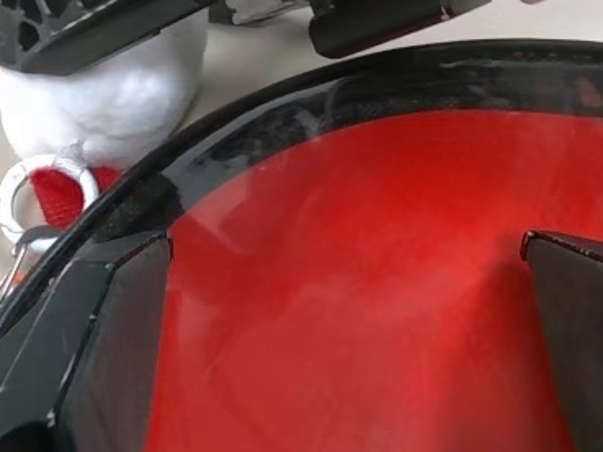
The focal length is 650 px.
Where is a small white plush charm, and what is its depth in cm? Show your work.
Position in the image: (102, 115)
Edge pixels: (5, 135), (199, 80)
Apparent size = sqrt((199 - 5)^2 + (135 - 80)^2) = 202 px
Real size: about 4.6 cm
Depth = focal length * real size / apparent size = 650 * 4.6 / 202 = 14.8 cm
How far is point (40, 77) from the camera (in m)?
0.140
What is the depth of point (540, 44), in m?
0.134
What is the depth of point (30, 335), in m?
0.066
